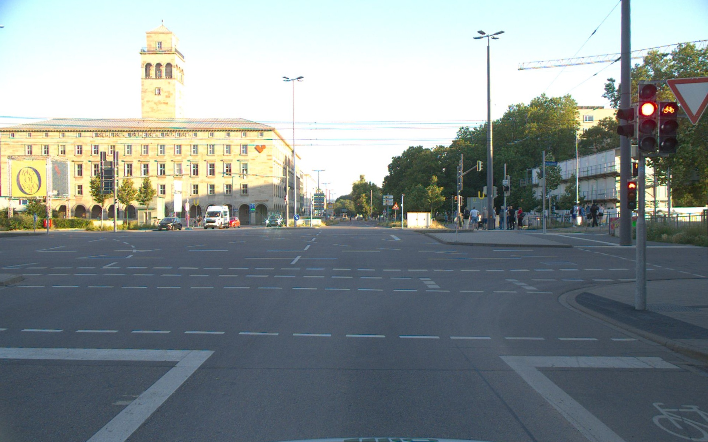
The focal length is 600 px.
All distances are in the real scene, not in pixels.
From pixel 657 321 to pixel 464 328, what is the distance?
9.71 feet

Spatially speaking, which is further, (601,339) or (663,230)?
(663,230)

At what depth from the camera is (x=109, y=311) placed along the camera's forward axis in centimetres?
924

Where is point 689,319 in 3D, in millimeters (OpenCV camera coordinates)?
(4960, 1465, 8954)

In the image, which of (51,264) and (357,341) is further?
(51,264)

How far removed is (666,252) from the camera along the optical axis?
20.9 m

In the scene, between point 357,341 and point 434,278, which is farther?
point 434,278

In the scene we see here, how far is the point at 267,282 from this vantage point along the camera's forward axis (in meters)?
13.0

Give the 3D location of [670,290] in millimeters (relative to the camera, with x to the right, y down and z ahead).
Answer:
(6341, 1431, 12152)

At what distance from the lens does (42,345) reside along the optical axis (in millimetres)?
7012

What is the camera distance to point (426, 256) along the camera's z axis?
2047 centimetres

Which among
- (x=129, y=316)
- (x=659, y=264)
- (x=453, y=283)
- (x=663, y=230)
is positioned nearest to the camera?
(x=129, y=316)

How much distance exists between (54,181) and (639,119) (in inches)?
3067

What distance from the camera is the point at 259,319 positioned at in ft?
28.9

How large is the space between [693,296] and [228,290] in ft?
29.6

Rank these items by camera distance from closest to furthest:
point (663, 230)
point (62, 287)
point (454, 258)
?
1. point (62, 287)
2. point (454, 258)
3. point (663, 230)

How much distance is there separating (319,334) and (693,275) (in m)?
11.4

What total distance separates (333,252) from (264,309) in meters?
12.8

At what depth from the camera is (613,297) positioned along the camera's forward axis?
11563mm

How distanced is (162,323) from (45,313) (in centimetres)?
213

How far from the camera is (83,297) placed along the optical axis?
1074 centimetres

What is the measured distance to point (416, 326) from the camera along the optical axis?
8.45m

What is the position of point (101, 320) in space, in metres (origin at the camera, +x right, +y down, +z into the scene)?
(-3.70, 1.41, 8.53)
